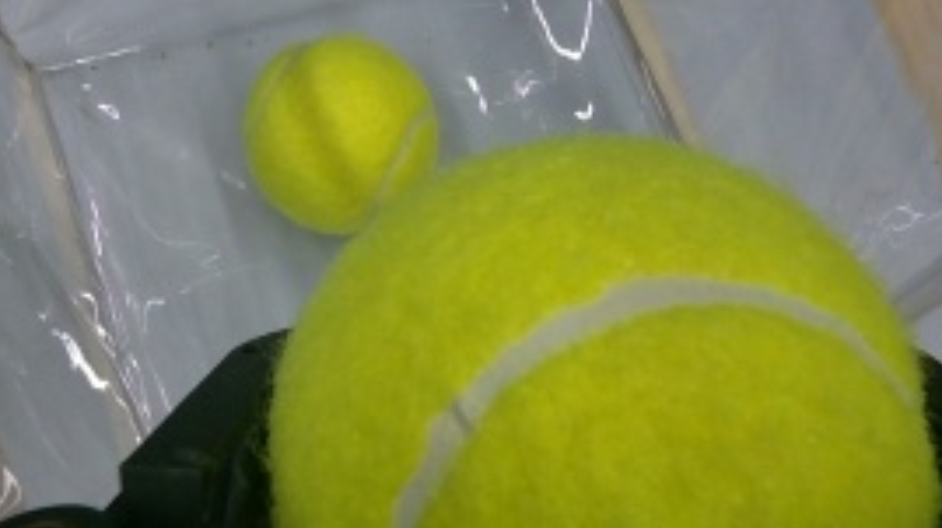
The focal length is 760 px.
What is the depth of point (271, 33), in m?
0.31
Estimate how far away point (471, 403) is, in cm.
5.8
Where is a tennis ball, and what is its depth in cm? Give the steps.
Position in the image: (341, 113)
Opposite edges: (261, 186), (412, 66)
Size in the image = sqrt((412 - 261)**2 + (186 - 66)**2) = 193 px
Real size ~ 6.4 cm
Distance = focal length * real size / size in the image = 760 * 6.4 / 193 = 25.2 cm
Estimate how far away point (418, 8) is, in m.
0.32
